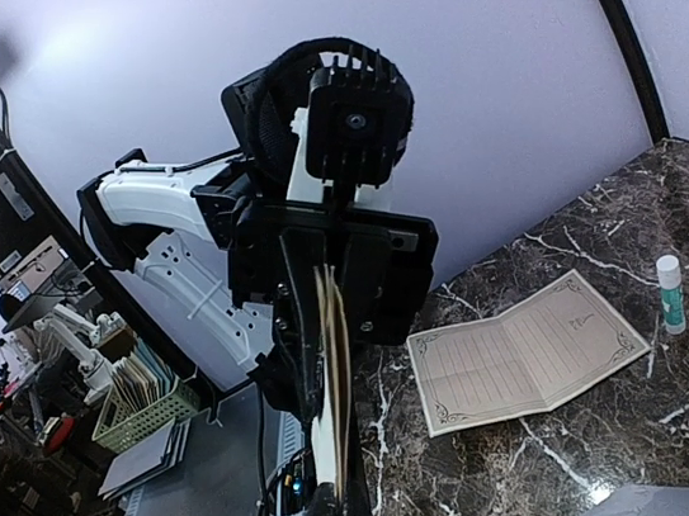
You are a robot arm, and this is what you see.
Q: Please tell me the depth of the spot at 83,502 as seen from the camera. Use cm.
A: 218.9 centimeters
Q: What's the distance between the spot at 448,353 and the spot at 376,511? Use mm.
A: 209 millimeters
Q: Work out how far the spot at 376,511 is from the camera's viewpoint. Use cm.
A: 40.9 centimeters
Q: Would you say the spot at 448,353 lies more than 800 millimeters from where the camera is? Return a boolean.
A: false
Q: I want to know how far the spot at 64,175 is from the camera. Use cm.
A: 61.5 centimeters
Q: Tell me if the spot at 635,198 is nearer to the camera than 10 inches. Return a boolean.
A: false
